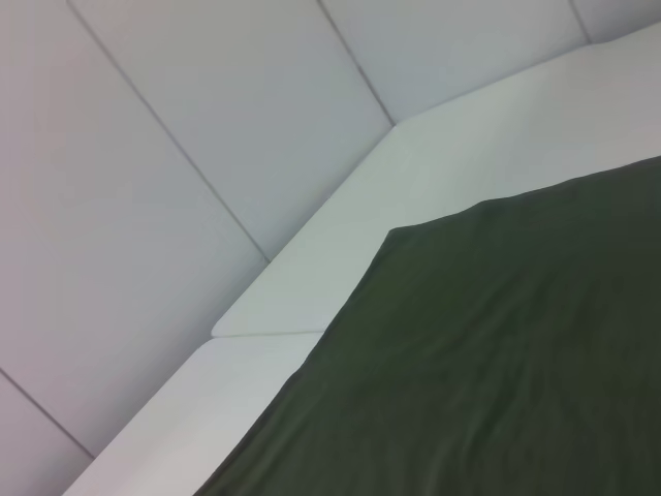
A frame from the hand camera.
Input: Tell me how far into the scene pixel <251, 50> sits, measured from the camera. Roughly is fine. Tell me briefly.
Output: Roughly 1.02 meters.
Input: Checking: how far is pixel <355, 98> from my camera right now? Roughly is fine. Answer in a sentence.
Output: It's about 1.16 meters away.
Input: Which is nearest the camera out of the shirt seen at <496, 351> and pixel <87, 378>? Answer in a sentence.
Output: It's the shirt seen at <496, 351>.
